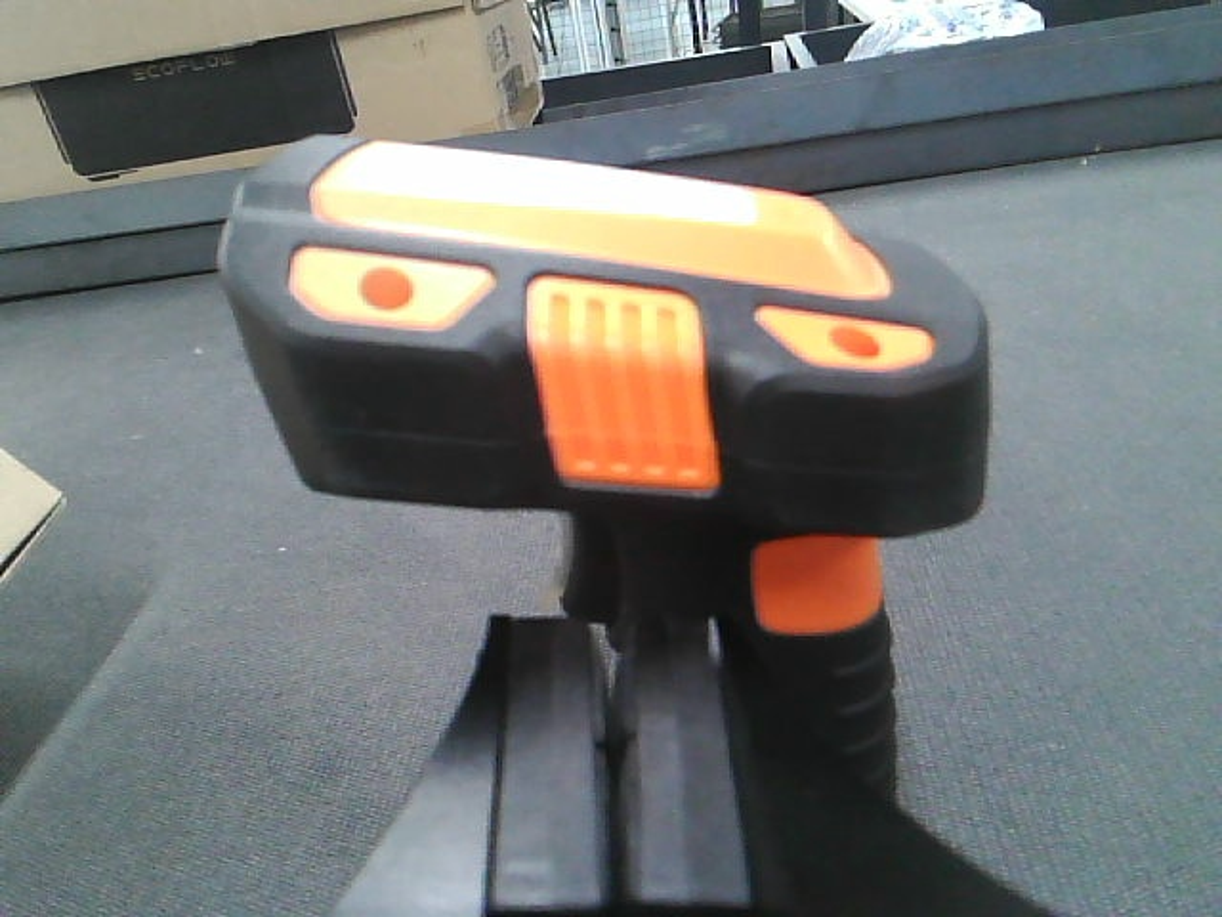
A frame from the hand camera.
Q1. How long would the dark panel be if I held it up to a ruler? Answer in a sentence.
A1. From one end to the other, the dark panel is roughly 23.7cm.

